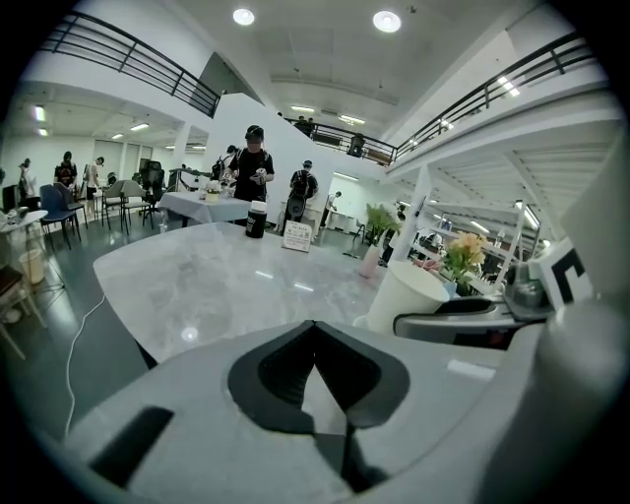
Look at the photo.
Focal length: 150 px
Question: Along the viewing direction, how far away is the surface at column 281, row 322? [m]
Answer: 0.257 m

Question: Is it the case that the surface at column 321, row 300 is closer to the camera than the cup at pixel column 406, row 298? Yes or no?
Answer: no

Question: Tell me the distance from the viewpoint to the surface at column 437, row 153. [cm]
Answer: 197.8 cm

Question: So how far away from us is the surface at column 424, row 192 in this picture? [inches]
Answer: 96.7 in

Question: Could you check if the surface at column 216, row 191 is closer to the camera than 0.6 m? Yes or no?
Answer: no

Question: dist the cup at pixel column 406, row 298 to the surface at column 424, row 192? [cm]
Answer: 333.7 cm

